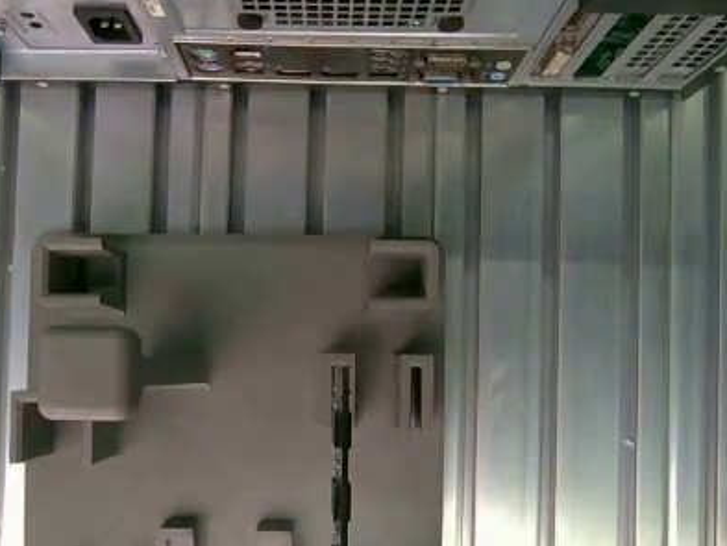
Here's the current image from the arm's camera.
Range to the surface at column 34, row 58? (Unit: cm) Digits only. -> 36.6
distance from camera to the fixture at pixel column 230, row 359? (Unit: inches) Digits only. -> 14.1
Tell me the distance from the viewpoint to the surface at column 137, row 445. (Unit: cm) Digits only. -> 35.0
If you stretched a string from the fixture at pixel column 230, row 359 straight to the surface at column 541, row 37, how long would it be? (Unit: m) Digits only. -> 0.201
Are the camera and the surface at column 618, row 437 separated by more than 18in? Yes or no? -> no
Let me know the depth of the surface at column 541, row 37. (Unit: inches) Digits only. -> 12.8
